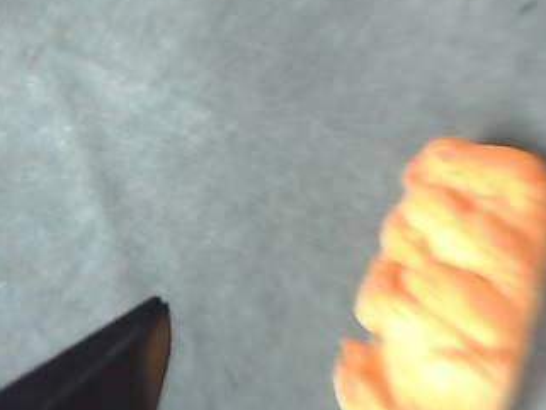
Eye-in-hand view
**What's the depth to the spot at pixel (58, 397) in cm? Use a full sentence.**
From where the picture was taken, the spot at pixel (58, 397) is about 9.6 centimeters away.

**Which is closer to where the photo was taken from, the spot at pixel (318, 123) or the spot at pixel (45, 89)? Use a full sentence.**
When the spot at pixel (318, 123) and the spot at pixel (45, 89) are compared by distance to the camera, the closer is the spot at pixel (318, 123).

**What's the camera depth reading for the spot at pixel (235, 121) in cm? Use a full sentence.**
The spot at pixel (235, 121) lies at roughly 35.5 centimeters from the camera.

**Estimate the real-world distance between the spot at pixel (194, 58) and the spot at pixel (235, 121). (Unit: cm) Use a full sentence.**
distance from the spot at pixel (194, 58) to the spot at pixel (235, 121) is roughly 4.5 centimeters

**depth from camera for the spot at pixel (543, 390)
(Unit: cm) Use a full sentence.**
The spot at pixel (543, 390) sits 26.3 centimeters from the camera.

